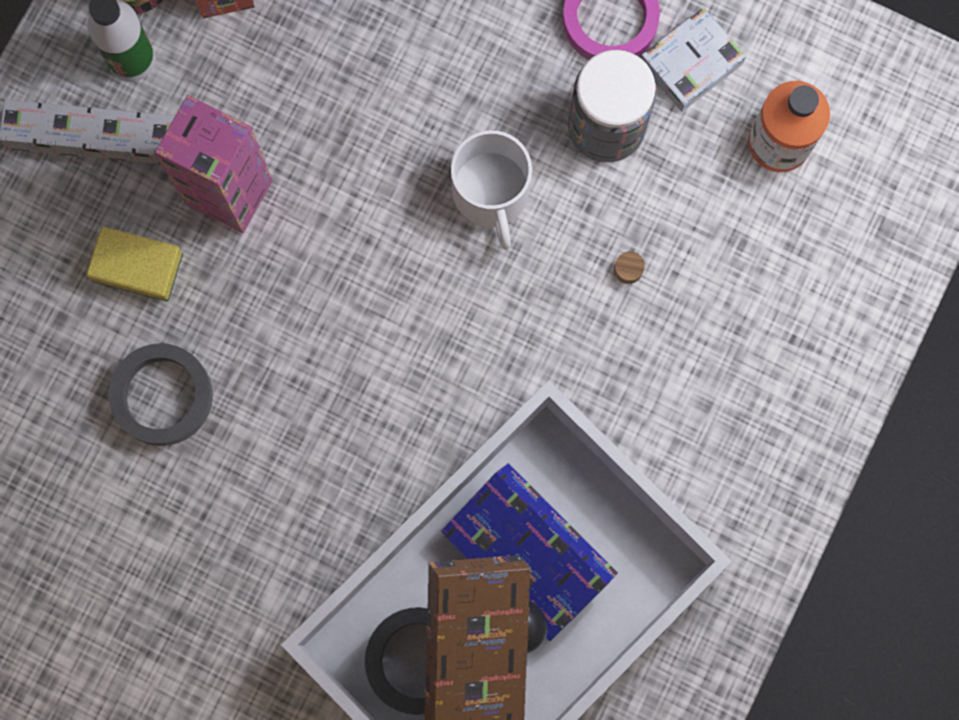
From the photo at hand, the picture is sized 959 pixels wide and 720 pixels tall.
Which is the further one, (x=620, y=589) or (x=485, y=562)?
(x=620, y=589)

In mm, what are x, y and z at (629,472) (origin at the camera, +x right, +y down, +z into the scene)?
(153, 114, 1857)

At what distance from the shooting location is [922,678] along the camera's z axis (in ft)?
9.268

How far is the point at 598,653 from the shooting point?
1.897 metres

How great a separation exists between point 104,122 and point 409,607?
610 millimetres

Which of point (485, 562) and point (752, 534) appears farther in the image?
point (752, 534)

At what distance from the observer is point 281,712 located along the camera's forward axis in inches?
74.35

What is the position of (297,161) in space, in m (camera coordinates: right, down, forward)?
(-0.198, -0.216, 1.988)

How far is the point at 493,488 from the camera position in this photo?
1.853 meters

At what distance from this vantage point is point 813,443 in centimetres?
193.8

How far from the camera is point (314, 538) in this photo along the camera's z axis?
1919mm

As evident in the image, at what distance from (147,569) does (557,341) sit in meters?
0.495

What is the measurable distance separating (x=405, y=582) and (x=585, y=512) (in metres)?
0.203

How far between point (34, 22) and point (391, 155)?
1.385 feet

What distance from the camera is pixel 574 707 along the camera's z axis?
181.7cm

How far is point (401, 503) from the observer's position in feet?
6.318

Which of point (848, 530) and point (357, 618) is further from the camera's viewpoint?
point (848, 530)
